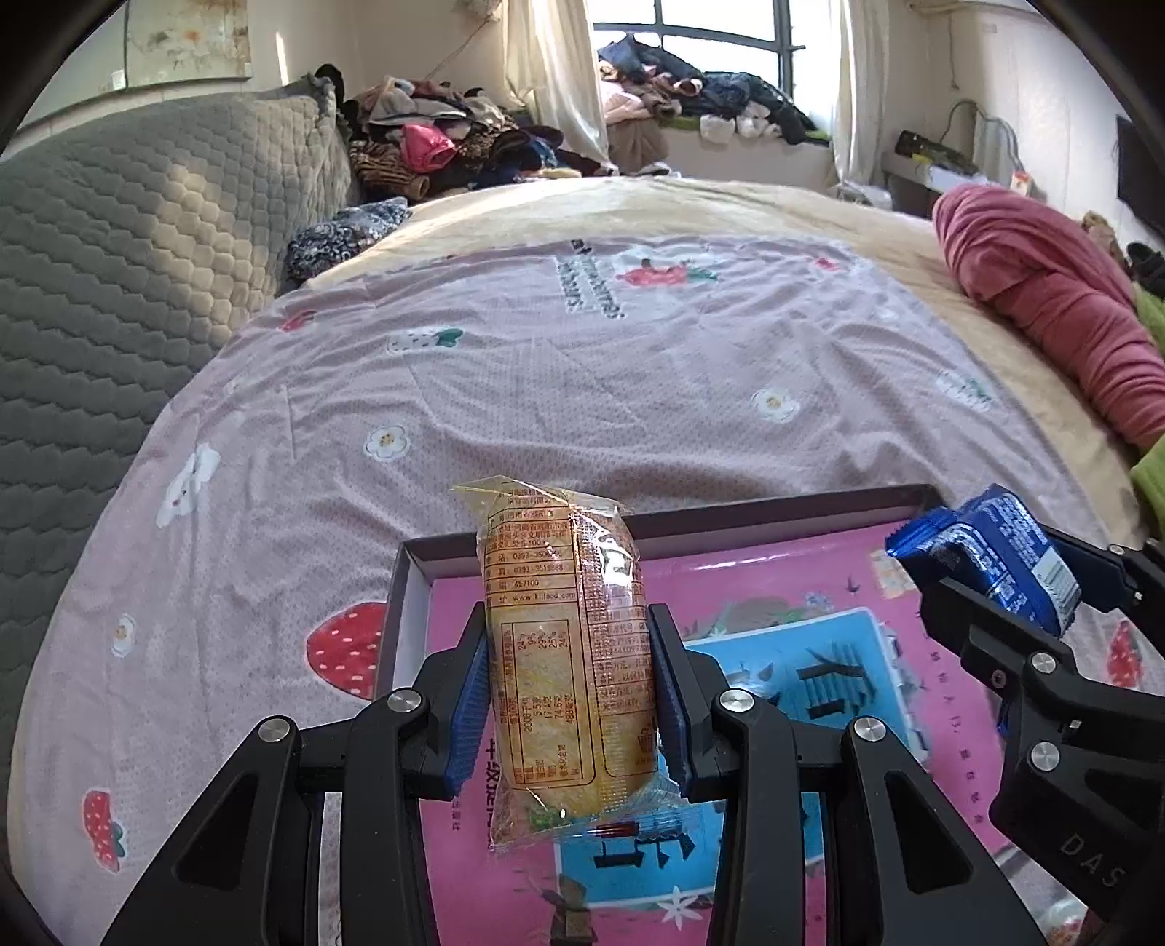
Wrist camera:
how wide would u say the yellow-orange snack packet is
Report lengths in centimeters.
3.7 cm
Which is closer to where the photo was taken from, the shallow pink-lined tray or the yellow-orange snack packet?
the yellow-orange snack packet
